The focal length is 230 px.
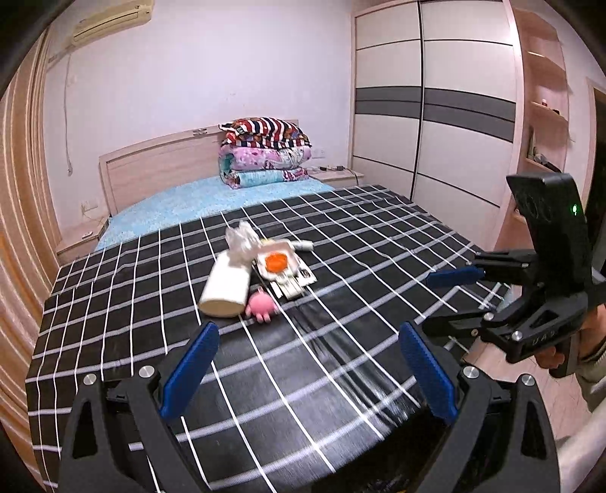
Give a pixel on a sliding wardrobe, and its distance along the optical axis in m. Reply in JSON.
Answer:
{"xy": [436, 133], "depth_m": 1.453}

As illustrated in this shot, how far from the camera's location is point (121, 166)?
127.7cm

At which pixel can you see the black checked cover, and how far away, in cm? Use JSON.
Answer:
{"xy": [341, 247], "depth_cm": 37.7}

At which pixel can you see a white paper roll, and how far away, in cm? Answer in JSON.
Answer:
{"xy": [226, 288], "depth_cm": 24.7}

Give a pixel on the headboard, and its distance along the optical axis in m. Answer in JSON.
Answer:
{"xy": [159, 167], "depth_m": 1.476}

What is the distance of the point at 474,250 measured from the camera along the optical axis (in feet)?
1.25

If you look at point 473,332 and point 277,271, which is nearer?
point 473,332

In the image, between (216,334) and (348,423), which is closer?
(216,334)

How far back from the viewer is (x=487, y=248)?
1.37 metres

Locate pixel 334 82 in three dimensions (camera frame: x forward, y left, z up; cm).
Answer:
(185.0, -26.3, 179.5)

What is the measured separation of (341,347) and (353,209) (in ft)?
1.15

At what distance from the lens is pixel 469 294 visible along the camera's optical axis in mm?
279

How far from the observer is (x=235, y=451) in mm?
130

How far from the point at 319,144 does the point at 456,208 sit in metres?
1.44

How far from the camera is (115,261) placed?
1.071 ft

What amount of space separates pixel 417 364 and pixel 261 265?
0.784 feet

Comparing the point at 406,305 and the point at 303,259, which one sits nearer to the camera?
the point at 406,305

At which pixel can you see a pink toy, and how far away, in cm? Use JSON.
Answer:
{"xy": [261, 303], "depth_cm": 24.9}

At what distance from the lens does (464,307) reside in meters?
0.26

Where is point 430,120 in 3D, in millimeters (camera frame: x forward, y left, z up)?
(1438, -981, 1120)

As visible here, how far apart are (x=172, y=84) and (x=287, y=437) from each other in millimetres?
2086

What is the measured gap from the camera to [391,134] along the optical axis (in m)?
1.84
